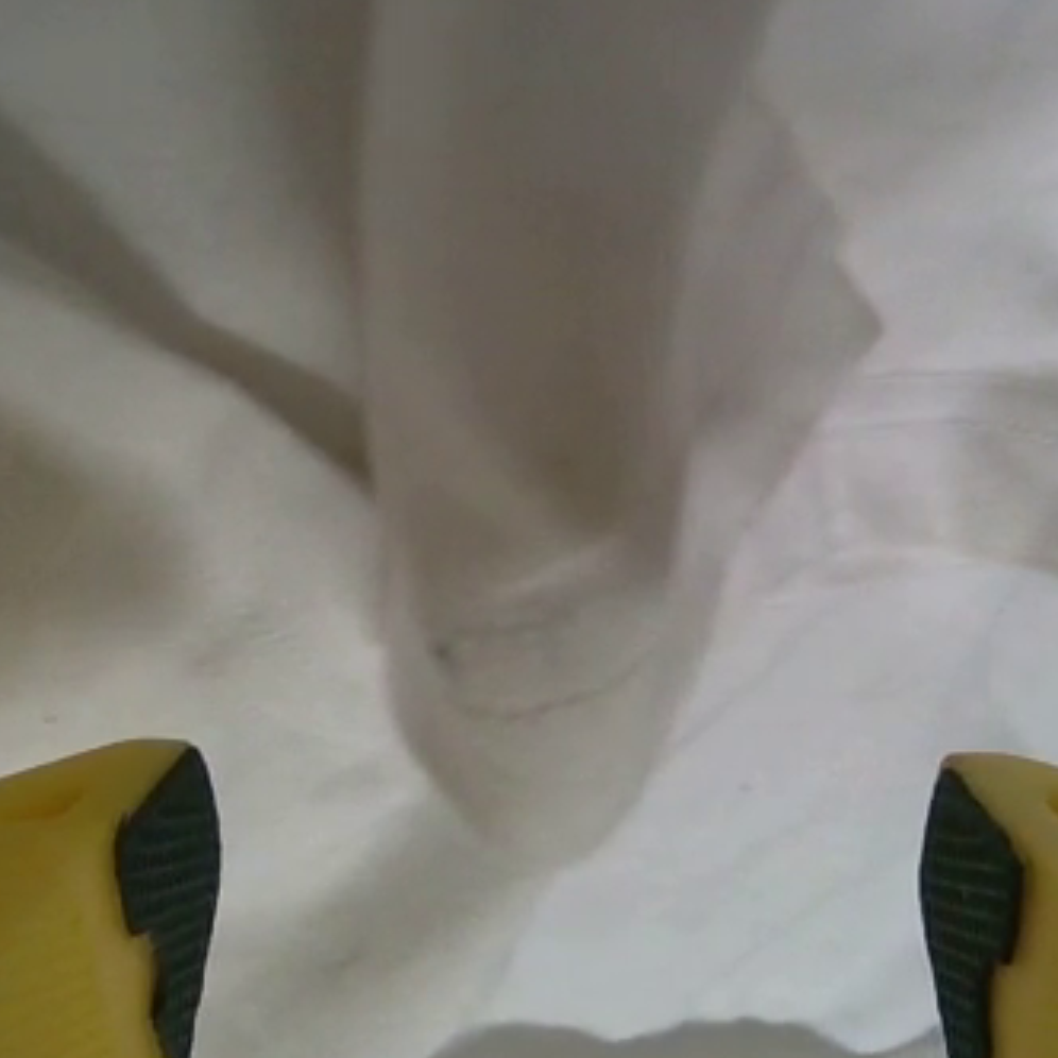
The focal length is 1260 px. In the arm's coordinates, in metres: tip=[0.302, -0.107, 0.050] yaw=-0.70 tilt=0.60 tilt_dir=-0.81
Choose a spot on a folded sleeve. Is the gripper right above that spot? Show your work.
Folded sleeve: pixel (581, 536)
Where the gripper would land: (358, 555)
Gap right in the picture ≈ 0.026 m
Gap up in the picture ≈ -0.008 m
Picture right, in the arm's axes = (cos(yaw), sin(yaw)) = (cos(-0.70), sin(-0.70)) = (0.765, -0.644)
Picture up, in the arm's axes = (-sin(yaw), cos(yaw)) = (0.644, 0.765)
Move = gap right · picture right + gap up · picture up = 0.026 · (0.765, -0.644) + (-0.008) · (0.644, 0.765) = (0.015, -0.023) m
Target = tip + move = (0.302, -0.107) + (0.015, -0.023) = (0.317, -0.130) m
Distance to move = √(0.015² + (-0.023)²) = 0.027 m
Lined up (within 0.02 m)? 0.027 ≥ 0.02, so no
